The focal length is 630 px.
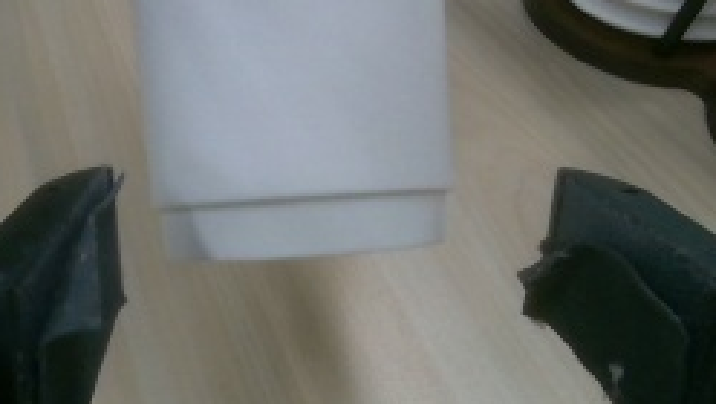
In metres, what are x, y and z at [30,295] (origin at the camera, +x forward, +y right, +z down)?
(0.060, -0.033, 0.010)

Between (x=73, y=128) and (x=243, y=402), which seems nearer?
(x=243, y=402)

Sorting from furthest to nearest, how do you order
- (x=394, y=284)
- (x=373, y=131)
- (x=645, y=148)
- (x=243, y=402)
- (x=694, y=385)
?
1. (x=645, y=148)
2. (x=394, y=284)
3. (x=243, y=402)
4. (x=373, y=131)
5. (x=694, y=385)

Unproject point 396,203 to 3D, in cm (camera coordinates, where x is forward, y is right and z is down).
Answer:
(11.1, 0.6, 0.0)

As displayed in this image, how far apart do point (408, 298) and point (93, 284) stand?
0.442ft

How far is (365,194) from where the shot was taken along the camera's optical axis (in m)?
0.108

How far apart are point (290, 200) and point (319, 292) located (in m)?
0.092

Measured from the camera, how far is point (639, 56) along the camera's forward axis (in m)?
0.265

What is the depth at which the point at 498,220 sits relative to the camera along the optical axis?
22.0 centimetres

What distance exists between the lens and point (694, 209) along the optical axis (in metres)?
0.234

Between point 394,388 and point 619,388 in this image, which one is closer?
point 619,388

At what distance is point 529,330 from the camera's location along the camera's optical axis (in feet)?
0.646

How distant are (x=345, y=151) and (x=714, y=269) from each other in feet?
0.177

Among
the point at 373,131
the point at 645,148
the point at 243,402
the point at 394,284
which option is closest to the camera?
the point at 373,131

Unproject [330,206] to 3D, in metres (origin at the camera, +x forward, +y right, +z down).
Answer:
(0.108, -0.005, 0.001)

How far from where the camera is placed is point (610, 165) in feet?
0.793

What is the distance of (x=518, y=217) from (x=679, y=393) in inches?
5.79

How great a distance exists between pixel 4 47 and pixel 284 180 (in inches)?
7.85

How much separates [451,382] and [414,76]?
0.104 m

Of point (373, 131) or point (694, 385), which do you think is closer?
point (694, 385)

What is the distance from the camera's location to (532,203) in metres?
0.226

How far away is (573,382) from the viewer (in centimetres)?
18.9

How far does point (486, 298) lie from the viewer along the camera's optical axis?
0.201m
